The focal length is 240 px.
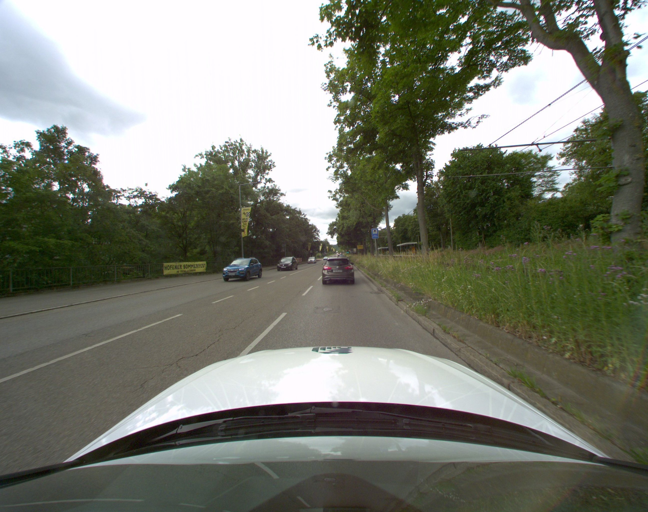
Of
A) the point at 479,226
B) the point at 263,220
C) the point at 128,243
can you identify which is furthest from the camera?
the point at 263,220

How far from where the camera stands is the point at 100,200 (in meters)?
17.3

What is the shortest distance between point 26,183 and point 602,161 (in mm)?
21342

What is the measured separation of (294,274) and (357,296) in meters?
11.9

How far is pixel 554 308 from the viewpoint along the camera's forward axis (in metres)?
2.72

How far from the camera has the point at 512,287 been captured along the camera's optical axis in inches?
141

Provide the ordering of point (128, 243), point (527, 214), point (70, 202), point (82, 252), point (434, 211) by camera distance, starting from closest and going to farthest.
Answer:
point (70, 202), point (82, 252), point (128, 243), point (527, 214), point (434, 211)

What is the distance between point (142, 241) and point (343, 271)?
16.6 m

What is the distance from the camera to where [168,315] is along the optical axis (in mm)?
6423

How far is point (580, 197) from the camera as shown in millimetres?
17812

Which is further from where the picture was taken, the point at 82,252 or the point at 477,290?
the point at 82,252

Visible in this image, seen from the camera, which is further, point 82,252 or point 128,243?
point 128,243

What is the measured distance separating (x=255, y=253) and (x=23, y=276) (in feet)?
83.9

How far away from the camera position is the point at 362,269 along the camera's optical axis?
2262cm

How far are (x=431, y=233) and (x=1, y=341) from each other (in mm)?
55247

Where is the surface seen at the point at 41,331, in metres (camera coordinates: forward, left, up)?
(5.26, 6.23, -1.64)

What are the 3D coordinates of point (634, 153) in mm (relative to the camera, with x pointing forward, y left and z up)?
(3368, -4244, 1385)

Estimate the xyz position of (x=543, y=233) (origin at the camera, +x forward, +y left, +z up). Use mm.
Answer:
(3488, -3088, 302)

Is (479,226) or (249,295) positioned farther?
(479,226)

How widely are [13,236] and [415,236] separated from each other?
60.9 metres

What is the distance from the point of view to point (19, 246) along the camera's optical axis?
11.3 meters

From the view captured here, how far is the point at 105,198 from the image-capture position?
15.4m

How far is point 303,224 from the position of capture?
70059mm
